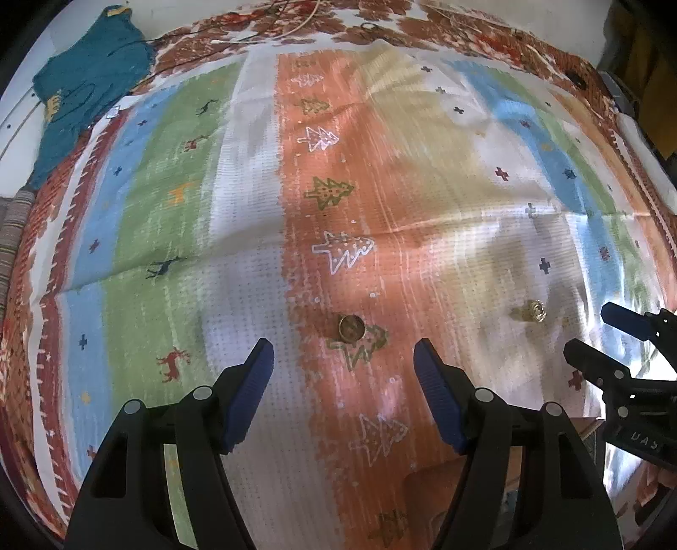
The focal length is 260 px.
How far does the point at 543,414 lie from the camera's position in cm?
6.1

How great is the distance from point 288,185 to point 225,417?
192 mm

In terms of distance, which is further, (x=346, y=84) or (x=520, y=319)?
(x=346, y=84)

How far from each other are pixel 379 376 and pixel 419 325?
0.046 meters

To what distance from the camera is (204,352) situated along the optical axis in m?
0.157

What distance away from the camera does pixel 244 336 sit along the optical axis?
0.163m

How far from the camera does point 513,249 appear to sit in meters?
0.198

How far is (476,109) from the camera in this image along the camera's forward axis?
0.892ft

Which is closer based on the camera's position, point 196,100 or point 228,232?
point 228,232

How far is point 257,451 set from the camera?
135 mm

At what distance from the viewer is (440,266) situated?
0.627 feet

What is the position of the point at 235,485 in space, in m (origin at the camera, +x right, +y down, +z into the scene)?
(-0.072, 0.140, 0.123)

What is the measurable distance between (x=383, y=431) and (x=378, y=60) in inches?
18.74

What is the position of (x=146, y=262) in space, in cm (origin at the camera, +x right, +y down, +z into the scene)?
(-17.2, -1.4, 18.0)

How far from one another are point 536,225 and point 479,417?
0.224 metres

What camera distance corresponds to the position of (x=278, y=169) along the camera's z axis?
22.0cm

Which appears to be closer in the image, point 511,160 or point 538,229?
point 538,229

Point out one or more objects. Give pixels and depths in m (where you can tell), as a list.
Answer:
- striped cloth [237,254]: 0.174 m
- plain gold ring [351,328]
